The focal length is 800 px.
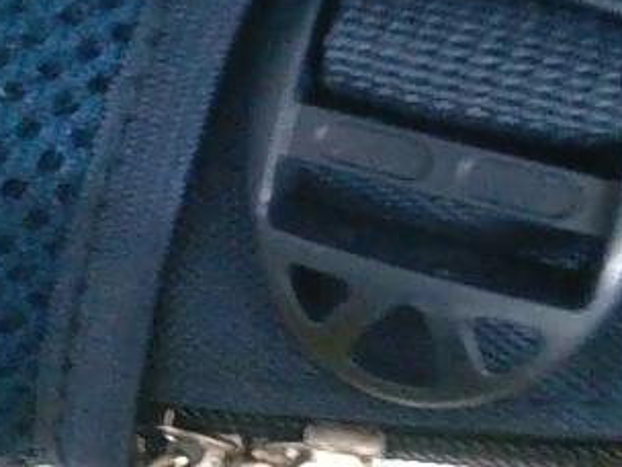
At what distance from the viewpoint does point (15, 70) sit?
89mm

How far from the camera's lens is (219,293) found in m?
0.091

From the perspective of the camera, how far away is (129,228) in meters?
0.088

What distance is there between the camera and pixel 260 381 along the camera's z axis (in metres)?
0.092

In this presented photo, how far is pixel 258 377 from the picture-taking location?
0.301ft

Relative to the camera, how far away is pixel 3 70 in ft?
0.292

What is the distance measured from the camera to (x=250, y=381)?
0.092 meters
